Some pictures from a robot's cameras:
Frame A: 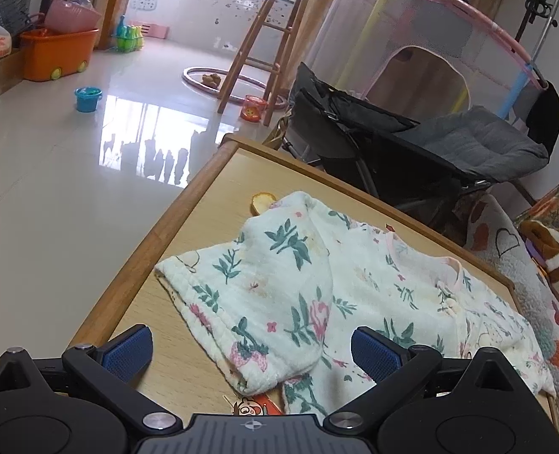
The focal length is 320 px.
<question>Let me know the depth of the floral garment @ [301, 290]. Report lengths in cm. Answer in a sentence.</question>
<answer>The photo places the floral garment @ [301, 290] at a depth of 18.1 cm.</answer>
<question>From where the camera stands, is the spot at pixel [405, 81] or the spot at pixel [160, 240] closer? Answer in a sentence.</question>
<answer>Comparing how far the spot at pixel [405, 81] and the spot at pixel [160, 240] are from the camera, the nearer is the spot at pixel [160, 240].</answer>
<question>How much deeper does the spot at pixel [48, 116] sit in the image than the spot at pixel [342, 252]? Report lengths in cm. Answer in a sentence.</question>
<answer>Along the optical axis, the spot at pixel [48, 116] lies beyond the spot at pixel [342, 252] by 85.0 cm.</answer>
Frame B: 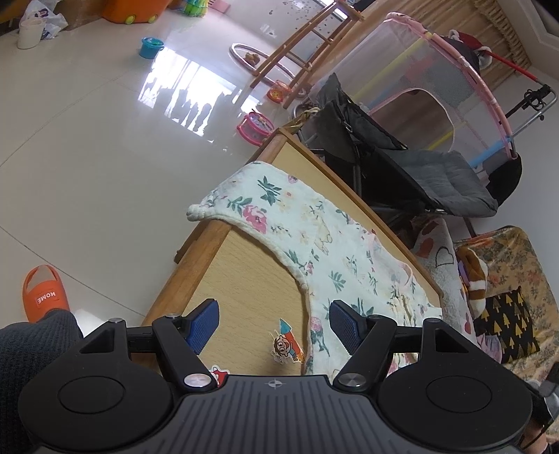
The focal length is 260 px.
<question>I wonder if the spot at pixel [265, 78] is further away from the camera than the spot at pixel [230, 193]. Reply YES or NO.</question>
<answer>YES.</answer>
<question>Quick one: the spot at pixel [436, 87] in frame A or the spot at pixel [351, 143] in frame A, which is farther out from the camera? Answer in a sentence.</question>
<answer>Of the spot at pixel [351, 143] in frame A and the spot at pixel [436, 87] in frame A, the more distant from the viewpoint is the spot at pixel [436, 87] in frame A.</answer>
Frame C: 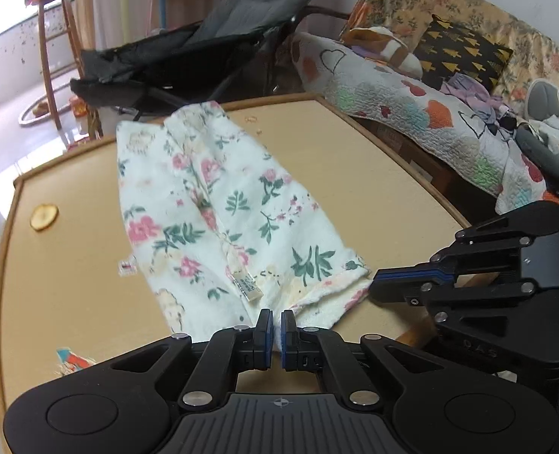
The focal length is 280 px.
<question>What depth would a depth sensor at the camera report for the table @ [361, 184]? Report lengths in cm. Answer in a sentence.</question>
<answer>From the viewpoint of this photo, the table @ [361, 184] is 29.3 cm away.</answer>
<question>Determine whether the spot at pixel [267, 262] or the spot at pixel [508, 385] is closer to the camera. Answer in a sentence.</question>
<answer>In this photo, of the spot at pixel [267, 262] and the spot at pixel [508, 385], the one closer to the camera is the spot at pixel [508, 385].</answer>
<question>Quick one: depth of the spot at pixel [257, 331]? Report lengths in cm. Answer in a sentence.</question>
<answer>In camera coordinates, the spot at pixel [257, 331] has a depth of 11.6 cm.</answer>
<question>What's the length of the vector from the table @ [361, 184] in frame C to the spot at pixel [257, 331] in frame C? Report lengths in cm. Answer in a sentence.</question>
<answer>The straight-line distance between the table @ [361, 184] in frame C and the spot at pixel [257, 331] in frame C is 22.2 cm.</answer>
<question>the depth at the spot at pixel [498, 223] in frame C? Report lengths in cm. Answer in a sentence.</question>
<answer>From the lens, the spot at pixel [498, 223] in frame C is about 14.2 cm away.</answer>
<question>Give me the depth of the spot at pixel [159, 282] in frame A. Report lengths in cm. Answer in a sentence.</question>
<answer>The z-distance from the camera to the spot at pixel [159, 282] in frame A is 17.9 cm.</answer>
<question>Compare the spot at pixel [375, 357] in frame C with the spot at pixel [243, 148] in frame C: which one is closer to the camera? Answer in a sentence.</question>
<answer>Of the spot at pixel [375, 357] in frame C and the spot at pixel [243, 148] in frame C, the camera is closer to the spot at pixel [375, 357] in frame C.</answer>
